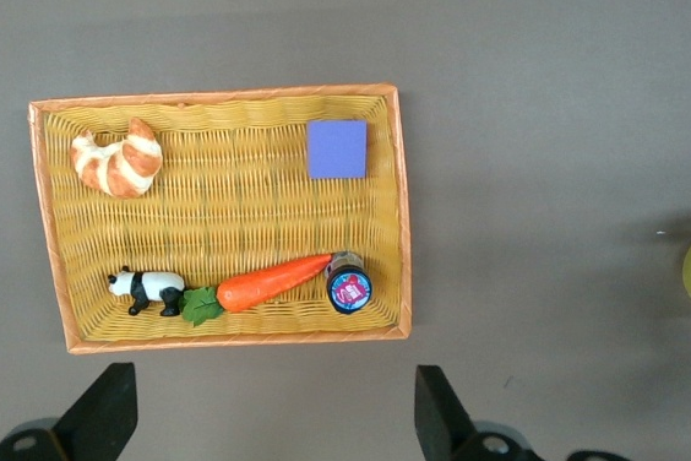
I need to line up with the basket located at (232, 205). How far sideways in inches? Count right as positive.
-3.1
Give the up/down error between the gripper's forward axis and the basket located at (232, 205), measured in the wrist camera view. I need it in inches. Use signs: + is up.
+1.4
Along the approach direction, how far must the gripper still advance to reach the basket located at (232, 205) in inches?
16.4
